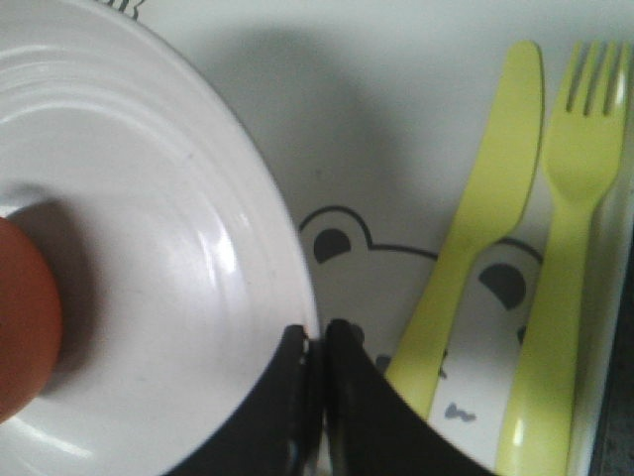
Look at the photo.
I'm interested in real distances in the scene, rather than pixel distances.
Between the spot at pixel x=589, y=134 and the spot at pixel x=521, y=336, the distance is 8 centimeters.
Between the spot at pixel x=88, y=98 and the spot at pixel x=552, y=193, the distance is 16 centimeters.
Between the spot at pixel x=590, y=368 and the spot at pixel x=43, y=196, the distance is 19 centimeters.
